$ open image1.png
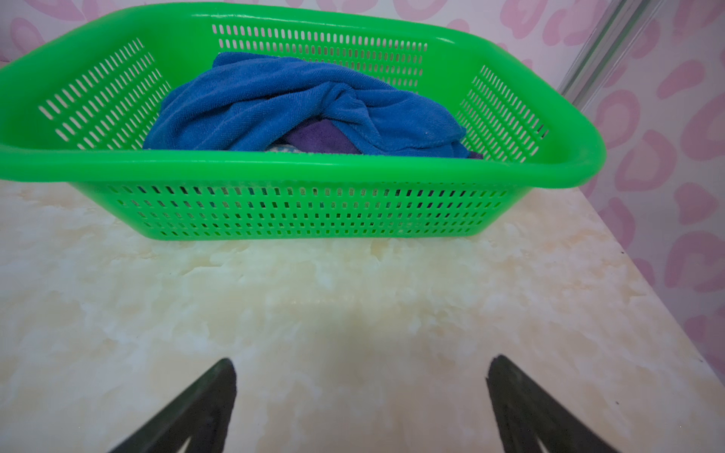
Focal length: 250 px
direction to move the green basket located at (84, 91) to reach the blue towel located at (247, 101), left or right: right
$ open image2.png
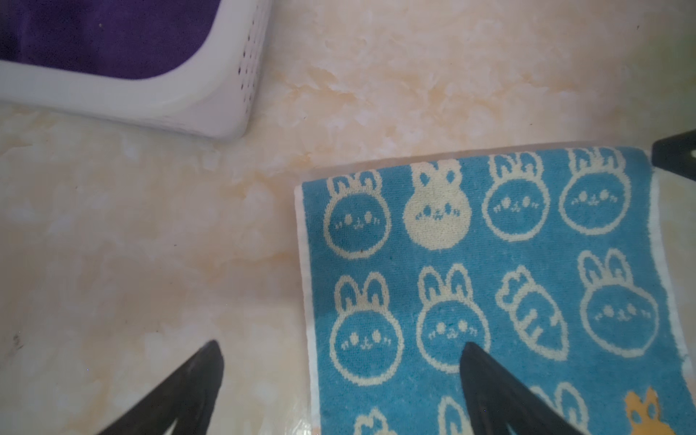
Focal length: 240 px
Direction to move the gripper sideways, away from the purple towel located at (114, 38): right.
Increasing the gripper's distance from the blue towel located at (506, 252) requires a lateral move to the left.
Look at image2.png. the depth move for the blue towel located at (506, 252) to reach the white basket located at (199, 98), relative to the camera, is closer
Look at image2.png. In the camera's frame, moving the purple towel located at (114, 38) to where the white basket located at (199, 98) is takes 0.102 m right, 0.074 m down and 0.076 m back.
